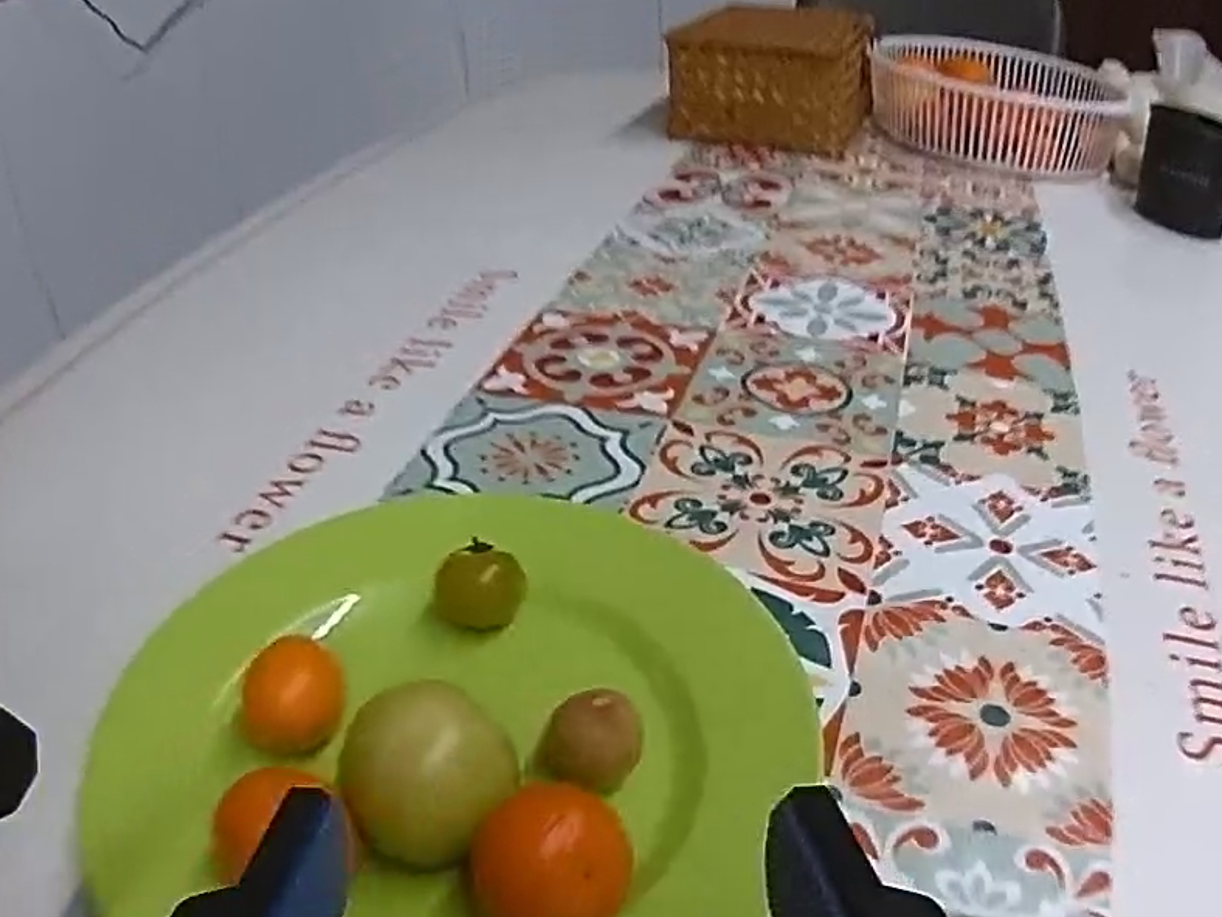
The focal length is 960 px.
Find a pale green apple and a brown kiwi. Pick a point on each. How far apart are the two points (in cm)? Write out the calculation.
Pale green apple: pixel (428, 770), depth ≈ 23.4 cm
Brown kiwi: pixel (590, 740), depth ≈ 25.4 cm
Difference in the image plane ≈ 4.1 cm
Depth difference = 25.4 - 23.4 = 2.0 cm
Total distance = √(difference in the image plane² + depth difference²) = √(4.1² + 2.0²) = 4.6 cm
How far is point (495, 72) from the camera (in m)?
1.83
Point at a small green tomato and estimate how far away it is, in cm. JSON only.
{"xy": [479, 587], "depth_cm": 30.9}
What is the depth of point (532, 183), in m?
0.69
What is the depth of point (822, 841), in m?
0.11
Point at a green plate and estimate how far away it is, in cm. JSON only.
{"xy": [697, 660], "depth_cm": 29.2}
